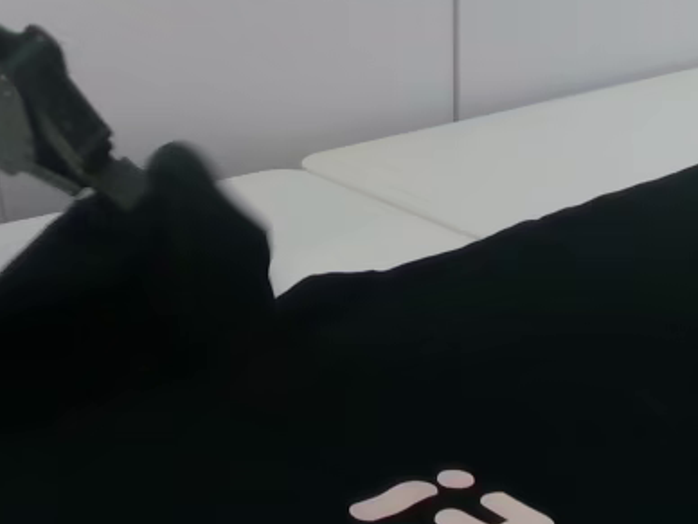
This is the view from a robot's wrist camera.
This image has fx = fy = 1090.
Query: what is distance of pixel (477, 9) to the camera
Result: 93.9 centimetres, roughly.
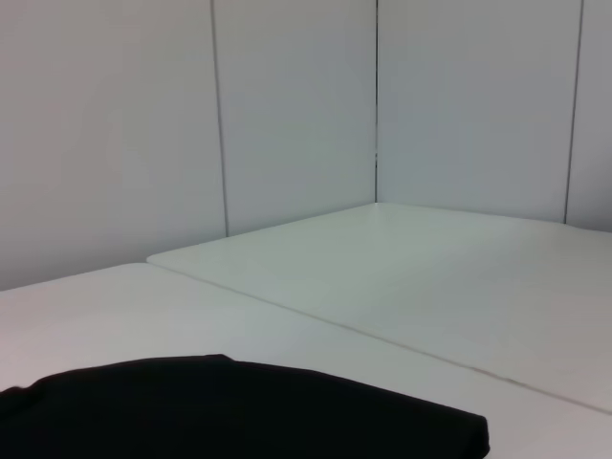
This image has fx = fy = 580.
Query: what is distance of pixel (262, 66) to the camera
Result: 101.0 centimetres, roughly.
